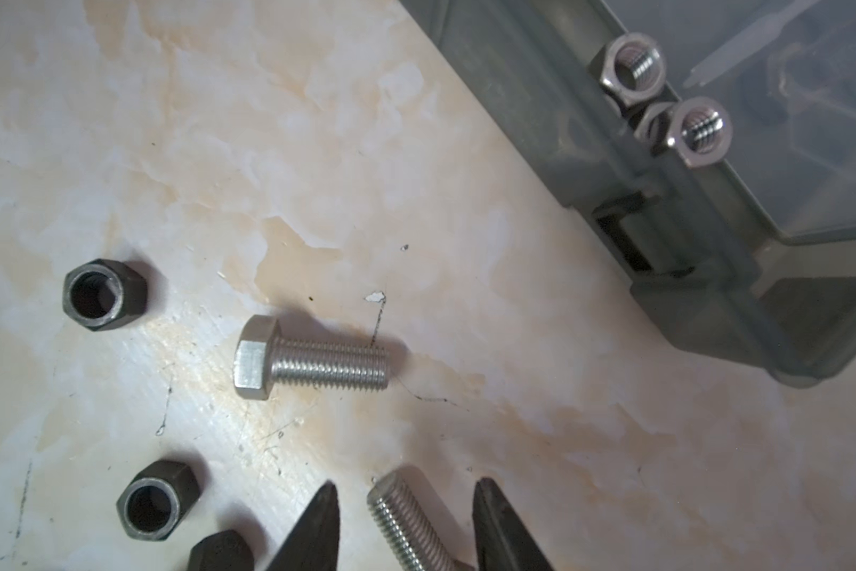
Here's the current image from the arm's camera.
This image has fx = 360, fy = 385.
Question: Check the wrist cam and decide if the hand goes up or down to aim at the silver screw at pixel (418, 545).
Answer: down

